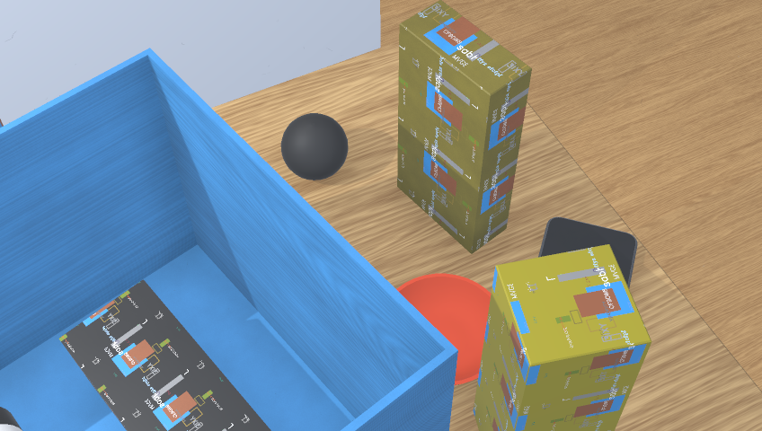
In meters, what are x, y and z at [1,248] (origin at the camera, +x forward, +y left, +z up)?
(0.686, 0.259, -0.022)

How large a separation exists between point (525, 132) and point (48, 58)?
1.682 ft

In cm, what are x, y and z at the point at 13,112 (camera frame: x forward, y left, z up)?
(109.3, 39.9, 11.2)

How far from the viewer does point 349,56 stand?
1.274 m

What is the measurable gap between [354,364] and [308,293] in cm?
5.7

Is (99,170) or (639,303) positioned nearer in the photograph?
(99,170)

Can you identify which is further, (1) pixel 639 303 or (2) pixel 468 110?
(1) pixel 639 303

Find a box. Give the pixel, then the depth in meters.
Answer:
[458,123], 0.734 meters

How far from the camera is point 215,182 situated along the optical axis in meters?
0.699

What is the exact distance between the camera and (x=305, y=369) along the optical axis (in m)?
0.767

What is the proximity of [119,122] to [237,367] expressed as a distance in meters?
0.209

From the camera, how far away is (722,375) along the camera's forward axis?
0.765 meters

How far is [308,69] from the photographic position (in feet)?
4.126

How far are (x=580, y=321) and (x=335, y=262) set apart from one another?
145 mm

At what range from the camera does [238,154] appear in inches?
24.66

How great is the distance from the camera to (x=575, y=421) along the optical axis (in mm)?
628

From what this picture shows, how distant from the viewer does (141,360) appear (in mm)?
681

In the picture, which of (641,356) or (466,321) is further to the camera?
(466,321)
